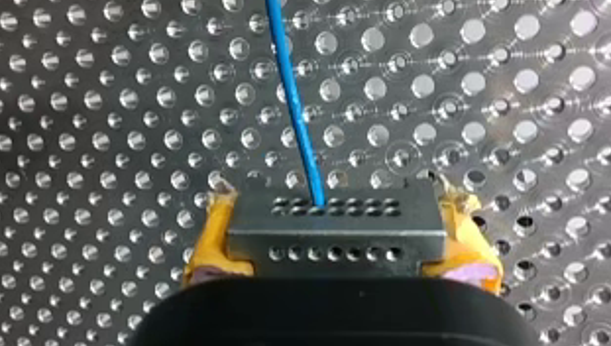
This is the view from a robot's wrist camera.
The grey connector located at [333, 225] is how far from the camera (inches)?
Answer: 4.5in.
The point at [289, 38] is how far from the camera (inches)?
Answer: 10.0in.
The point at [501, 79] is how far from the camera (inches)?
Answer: 9.1in.
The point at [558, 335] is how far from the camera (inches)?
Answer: 9.9in.
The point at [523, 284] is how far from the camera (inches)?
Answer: 9.9in.
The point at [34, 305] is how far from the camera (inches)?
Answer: 13.6in.
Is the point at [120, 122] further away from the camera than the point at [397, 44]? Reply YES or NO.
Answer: YES.
